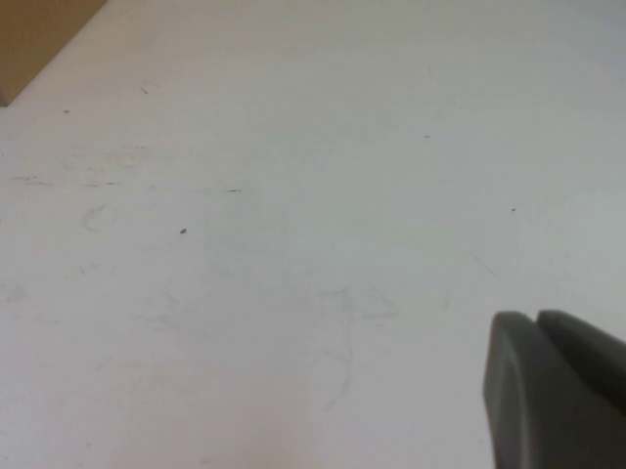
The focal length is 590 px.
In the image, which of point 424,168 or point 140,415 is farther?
point 424,168

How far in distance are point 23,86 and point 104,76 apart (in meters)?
0.062

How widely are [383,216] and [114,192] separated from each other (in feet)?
0.561

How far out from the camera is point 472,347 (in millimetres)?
283

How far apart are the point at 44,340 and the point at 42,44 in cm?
30.2

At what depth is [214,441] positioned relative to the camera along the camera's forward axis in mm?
249

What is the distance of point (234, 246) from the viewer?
0.339 metres

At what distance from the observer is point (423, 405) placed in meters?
0.260

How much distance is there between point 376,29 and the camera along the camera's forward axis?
1.842 ft

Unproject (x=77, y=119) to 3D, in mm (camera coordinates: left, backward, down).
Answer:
(170, -447, -91)

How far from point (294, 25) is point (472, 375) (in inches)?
16.28

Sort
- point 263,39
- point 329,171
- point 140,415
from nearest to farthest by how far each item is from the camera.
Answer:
point 140,415 < point 329,171 < point 263,39

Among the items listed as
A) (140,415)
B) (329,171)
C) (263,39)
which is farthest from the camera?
(263,39)

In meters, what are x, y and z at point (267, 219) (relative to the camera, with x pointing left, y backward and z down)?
(0.023, -0.357, -0.013)

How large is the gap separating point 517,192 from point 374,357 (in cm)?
16.1

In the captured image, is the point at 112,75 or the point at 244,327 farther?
the point at 112,75

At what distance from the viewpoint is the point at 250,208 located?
364 millimetres

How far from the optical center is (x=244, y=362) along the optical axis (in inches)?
10.96

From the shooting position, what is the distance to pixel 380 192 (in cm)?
37.4

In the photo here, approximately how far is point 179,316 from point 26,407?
78mm

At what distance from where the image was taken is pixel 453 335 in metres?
0.288

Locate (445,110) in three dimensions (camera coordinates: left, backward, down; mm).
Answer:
(-106, -448, -99)

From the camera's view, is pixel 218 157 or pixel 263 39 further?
pixel 263 39
